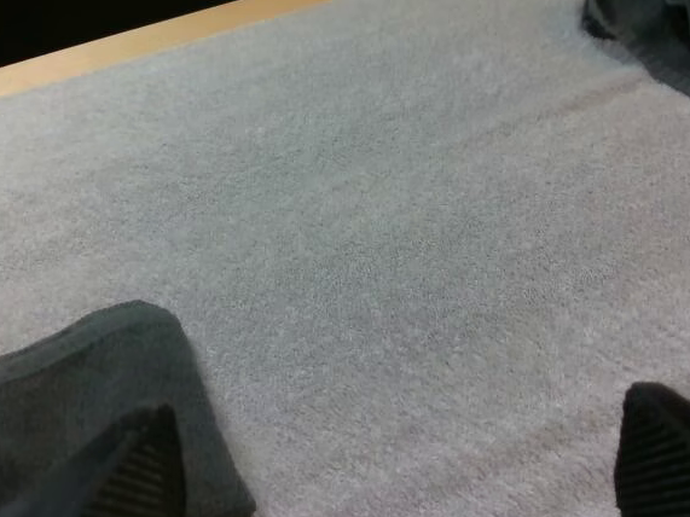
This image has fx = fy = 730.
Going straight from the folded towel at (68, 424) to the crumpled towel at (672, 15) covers 478 millimetres.
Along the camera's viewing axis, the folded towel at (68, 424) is 335 millimetres out.
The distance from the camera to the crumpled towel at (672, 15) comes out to 527 millimetres.
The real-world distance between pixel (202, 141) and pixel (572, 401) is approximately 322 millimetres.
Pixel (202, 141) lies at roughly 539 millimetres from the camera.
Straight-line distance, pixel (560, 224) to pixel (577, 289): 52 millimetres.
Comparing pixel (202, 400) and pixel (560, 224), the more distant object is pixel (560, 224).
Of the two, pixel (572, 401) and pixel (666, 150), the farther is pixel (666, 150).
